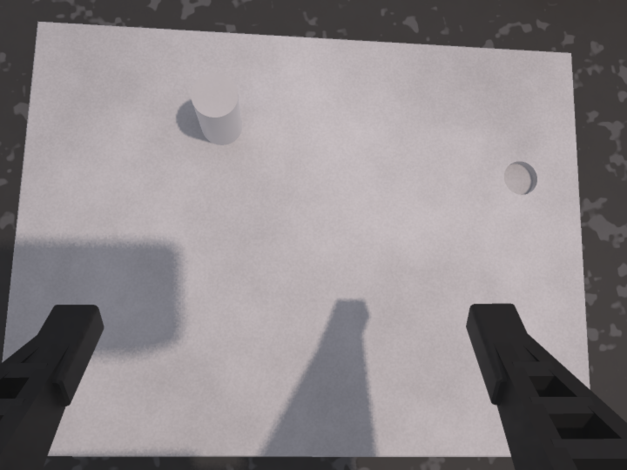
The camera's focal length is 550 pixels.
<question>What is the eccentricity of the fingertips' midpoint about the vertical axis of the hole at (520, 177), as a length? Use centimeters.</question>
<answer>9.4</answer>
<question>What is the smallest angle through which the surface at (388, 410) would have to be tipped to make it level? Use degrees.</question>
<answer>0</answer>
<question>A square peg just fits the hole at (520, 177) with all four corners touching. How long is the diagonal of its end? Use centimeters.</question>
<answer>1.2</answer>
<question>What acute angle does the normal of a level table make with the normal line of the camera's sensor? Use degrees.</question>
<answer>10</answer>
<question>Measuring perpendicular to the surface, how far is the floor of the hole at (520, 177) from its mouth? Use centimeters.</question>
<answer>0.3</answer>
